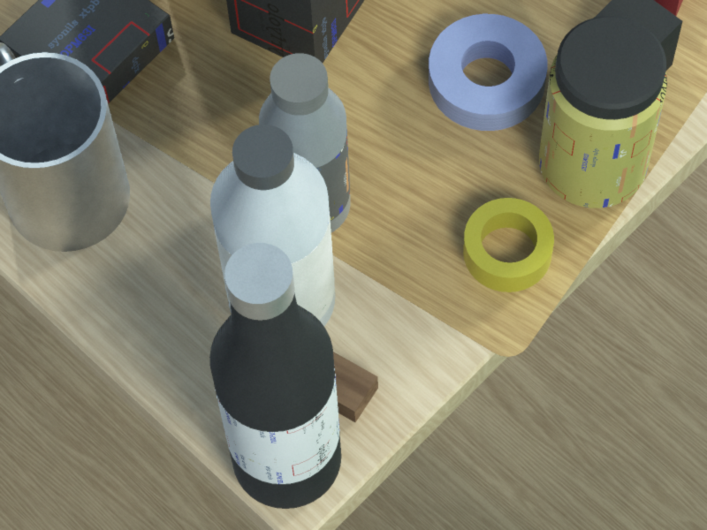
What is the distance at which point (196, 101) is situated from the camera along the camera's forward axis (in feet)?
3.773

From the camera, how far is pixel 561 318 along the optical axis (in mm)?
2095

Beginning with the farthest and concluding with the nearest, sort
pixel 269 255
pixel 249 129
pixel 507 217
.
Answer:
pixel 507 217 > pixel 249 129 > pixel 269 255

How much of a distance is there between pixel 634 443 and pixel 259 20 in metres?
1.016

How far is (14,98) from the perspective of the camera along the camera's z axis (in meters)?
1.073

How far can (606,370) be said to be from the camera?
6.781ft

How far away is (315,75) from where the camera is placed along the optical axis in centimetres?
99.4

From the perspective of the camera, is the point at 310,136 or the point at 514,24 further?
the point at 514,24

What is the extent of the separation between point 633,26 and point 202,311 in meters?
0.288

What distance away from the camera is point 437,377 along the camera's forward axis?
42.04 inches

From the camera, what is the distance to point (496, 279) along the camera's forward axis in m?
1.078

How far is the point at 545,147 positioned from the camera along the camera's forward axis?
1.087m

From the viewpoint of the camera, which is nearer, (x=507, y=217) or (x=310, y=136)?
(x=310, y=136)

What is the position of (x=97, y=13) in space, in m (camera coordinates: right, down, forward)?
(-0.153, -0.151, 1.147)

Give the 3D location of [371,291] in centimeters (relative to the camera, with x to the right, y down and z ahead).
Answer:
(1.0, 1.5, 109.2)

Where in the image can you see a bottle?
(275, 383)

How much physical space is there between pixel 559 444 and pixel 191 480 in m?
0.392

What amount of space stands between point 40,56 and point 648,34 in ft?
1.085
